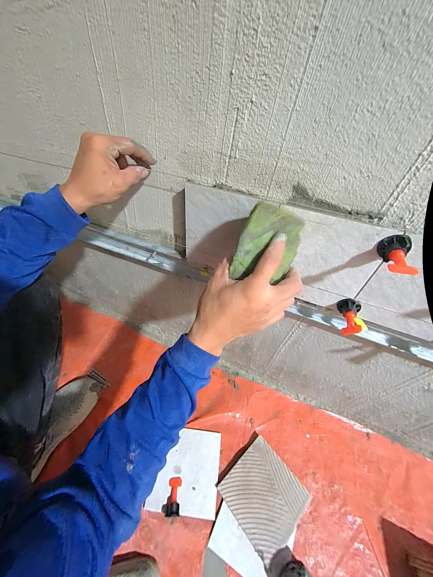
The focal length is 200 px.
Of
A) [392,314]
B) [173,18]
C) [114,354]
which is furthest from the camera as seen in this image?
[114,354]

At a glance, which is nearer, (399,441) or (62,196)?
(62,196)

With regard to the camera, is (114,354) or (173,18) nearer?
(173,18)

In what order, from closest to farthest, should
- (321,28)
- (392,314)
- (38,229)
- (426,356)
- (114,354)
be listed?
(321,28)
(38,229)
(392,314)
(426,356)
(114,354)

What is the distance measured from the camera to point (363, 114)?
0.699 ft

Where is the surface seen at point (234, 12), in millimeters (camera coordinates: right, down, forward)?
(18, -277, 205)

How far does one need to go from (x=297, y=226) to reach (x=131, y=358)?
65.5 cm

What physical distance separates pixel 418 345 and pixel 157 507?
59.9cm

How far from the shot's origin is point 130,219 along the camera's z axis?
0.45m

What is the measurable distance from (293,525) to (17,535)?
1.599ft

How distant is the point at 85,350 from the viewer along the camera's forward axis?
26.48 inches

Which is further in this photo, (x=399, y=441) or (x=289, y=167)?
(x=399, y=441)

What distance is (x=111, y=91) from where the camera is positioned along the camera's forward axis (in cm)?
30.5

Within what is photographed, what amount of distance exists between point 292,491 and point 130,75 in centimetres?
81.2

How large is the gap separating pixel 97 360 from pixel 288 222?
0.70 metres

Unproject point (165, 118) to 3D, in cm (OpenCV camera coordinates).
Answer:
(-7.4, -24.4, 29.4)

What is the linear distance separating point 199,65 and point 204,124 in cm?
5.4

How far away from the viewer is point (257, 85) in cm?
23.2

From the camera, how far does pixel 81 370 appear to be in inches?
24.66

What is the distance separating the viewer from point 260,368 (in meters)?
0.61

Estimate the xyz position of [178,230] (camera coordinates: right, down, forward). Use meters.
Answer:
(-0.077, -0.117, 0.410)

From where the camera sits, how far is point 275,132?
0.25 m

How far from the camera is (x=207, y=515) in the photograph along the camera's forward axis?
42.3 cm
